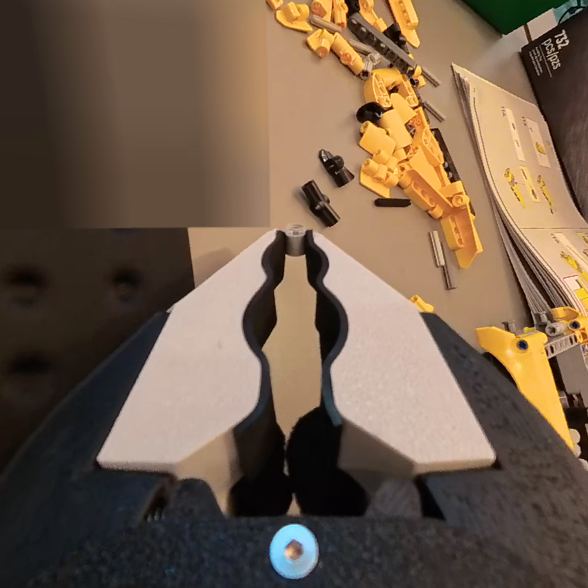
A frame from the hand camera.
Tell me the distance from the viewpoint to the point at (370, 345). 3.4 in.
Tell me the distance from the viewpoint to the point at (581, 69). 16.4 in.
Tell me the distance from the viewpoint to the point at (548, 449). 2.6 in.
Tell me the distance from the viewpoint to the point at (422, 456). 2.6 in.
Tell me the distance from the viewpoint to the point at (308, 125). 8.2 in.
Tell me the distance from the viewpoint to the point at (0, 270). 3.8 in.
